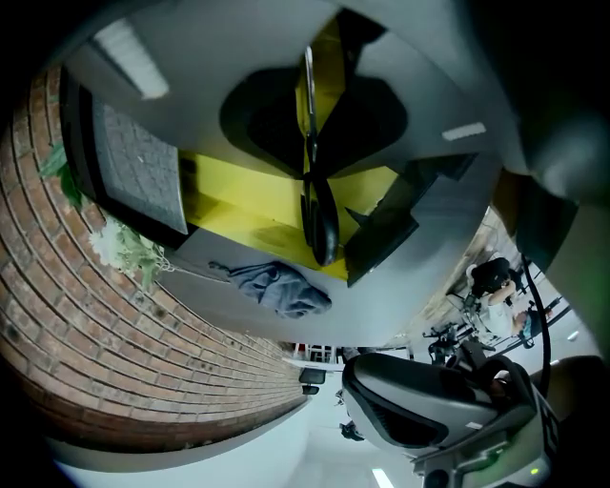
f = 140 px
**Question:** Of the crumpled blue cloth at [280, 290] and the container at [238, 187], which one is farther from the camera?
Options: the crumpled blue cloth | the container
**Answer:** the crumpled blue cloth

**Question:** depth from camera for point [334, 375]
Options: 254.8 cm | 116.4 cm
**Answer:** 254.8 cm

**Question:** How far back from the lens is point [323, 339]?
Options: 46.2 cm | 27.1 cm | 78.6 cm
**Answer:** 46.2 cm

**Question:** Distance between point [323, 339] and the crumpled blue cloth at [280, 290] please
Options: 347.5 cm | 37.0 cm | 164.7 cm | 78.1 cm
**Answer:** 37.0 cm

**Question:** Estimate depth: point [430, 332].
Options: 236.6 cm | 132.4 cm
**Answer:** 236.6 cm

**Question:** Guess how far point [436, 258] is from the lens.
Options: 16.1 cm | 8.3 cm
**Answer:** 16.1 cm

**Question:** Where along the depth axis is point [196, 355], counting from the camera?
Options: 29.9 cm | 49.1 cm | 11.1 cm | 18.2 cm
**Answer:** 49.1 cm

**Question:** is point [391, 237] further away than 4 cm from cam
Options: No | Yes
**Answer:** Yes

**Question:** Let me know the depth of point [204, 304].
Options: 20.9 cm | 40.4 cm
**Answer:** 40.4 cm

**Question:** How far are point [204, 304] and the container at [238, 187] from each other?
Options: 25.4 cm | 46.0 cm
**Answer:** 46.0 cm

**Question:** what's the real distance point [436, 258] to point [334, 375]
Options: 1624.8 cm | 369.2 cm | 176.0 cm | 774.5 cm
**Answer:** 369.2 cm

